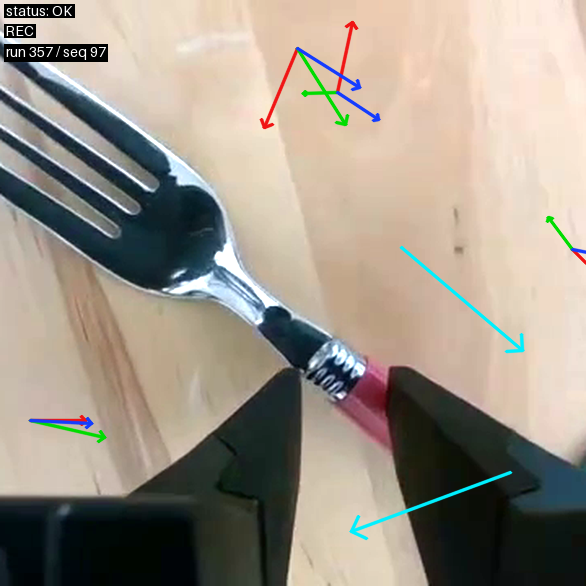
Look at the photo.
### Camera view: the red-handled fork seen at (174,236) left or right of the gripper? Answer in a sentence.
To line up with the red-handled fork seen at (174,236), the gripper must shift left.

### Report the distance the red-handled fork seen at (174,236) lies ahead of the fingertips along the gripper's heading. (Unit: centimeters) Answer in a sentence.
Along the tool axis, the red-handled fork seen at (174,236) sits beyond the tool tip by 0.9cm.

